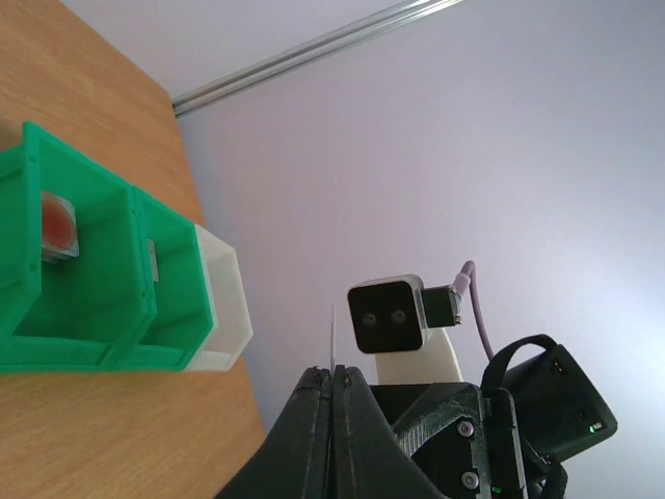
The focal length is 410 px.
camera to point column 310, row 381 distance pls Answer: Looks like 8 cm.
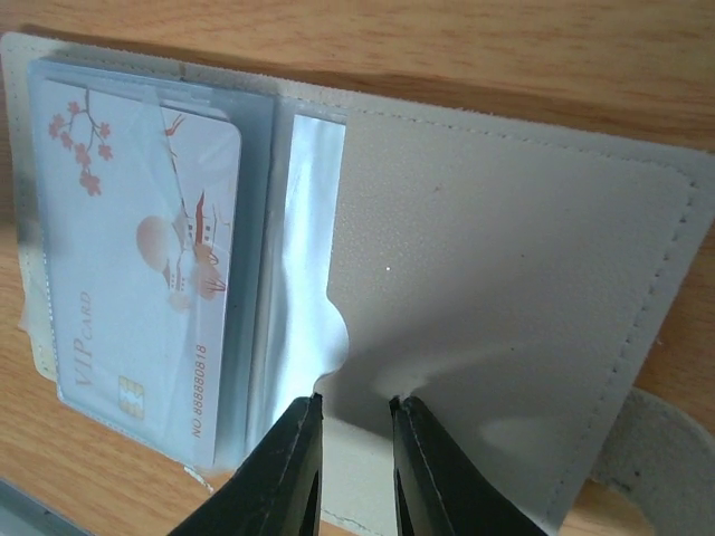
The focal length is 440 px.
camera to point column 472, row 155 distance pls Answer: Looks like 8 cm.
